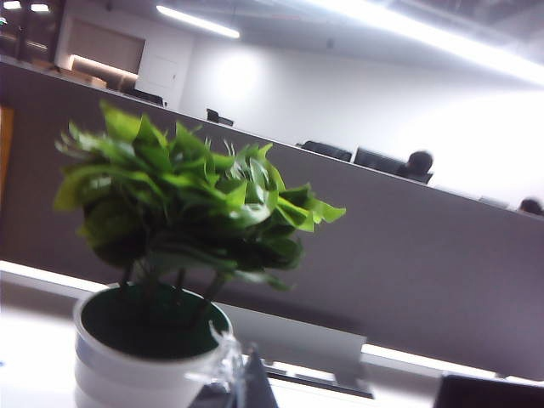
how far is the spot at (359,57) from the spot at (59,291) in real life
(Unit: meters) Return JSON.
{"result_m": 4.01}
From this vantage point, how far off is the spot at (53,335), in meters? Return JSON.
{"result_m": 0.55}
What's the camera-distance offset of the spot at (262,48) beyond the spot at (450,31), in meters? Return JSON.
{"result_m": 0.93}
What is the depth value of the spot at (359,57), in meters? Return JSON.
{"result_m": 4.08}
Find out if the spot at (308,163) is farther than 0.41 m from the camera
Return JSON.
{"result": true}
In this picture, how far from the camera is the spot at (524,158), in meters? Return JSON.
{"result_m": 3.59}
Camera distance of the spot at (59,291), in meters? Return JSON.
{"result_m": 0.67}
